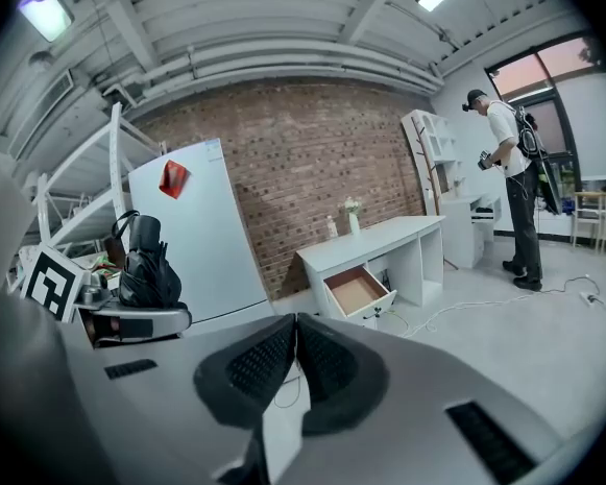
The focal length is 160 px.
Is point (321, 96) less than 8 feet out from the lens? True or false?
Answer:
true
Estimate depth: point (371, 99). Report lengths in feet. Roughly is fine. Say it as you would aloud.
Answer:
five feet
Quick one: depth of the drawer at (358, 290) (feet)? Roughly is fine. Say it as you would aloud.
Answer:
three feet
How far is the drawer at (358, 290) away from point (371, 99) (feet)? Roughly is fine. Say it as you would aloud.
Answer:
seven feet
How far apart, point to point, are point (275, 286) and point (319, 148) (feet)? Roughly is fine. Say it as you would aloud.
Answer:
four feet
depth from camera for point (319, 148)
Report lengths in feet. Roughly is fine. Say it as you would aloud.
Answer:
four feet
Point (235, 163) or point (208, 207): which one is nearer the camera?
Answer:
point (208, 207)
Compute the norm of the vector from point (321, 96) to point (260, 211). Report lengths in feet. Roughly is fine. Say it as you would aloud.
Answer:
five feet
